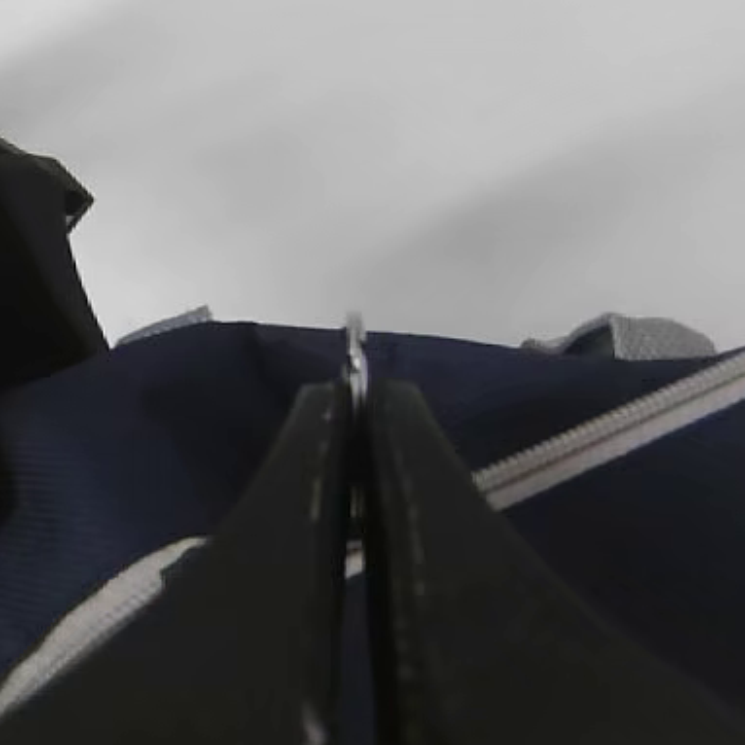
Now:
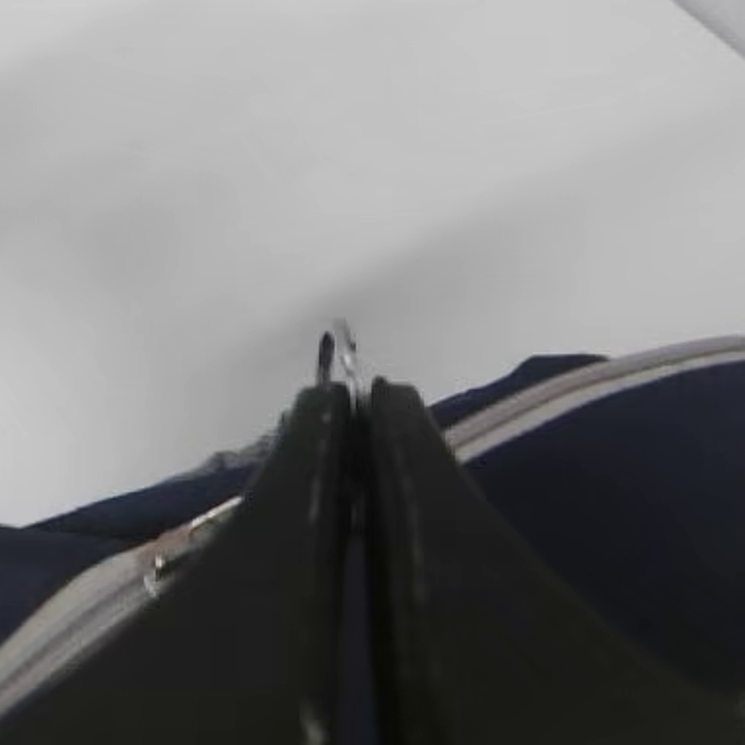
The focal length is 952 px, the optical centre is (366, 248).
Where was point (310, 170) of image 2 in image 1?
[436, 110]
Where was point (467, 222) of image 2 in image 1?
[596, 173]
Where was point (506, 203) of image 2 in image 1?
[638, 156]
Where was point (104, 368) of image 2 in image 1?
[225, 291]
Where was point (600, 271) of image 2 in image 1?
[733, 231]
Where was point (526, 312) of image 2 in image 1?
[652, 268]
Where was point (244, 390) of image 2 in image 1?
[360, 323]
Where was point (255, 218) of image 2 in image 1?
[378, 155]
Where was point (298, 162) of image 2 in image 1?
[424, 102]
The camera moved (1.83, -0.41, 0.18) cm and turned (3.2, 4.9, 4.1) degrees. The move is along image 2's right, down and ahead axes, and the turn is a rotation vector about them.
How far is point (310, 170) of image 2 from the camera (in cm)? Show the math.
In image 1: (436, 110)
Lens distortion: small
Without the rotation = (436, 110) rotated by (-3.2, -4.9, -4.1) degrees = (346, 162)
Parallax in x = 346 − 310 = 36 px
Pixels from centre = 346 − 366 = -20 px
Depth = (focal length × move right − pixels from centre × move ahead) ÷ parallax = (952 × 1.83 − (-20) × 0.18) ÷ 36 = (1742.16 − (-3.6)) ÷ 36 = 1745.76 ÷ 36 = 48.5 cm
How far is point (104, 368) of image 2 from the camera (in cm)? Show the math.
In image 1: (225, 291)
Lens distortion: small
Without the rotation = (225, 291) rotated by (-3.2, -4.9, -4.1) degrees = (145, 359)
Parallax in x = 145 − 104 = 41 px
Pixels from centre = 145 − 366 = -221 px
Depth = (focal length × move right − pixels from centre × move ahead) ÷ parallax = (952 × 1.83 − (-221) × 0.18) ÷ 41 = (1742.16 − (-39.78)) ÷ 41 = 1781.94 ÷ 41 = 43.5 cm
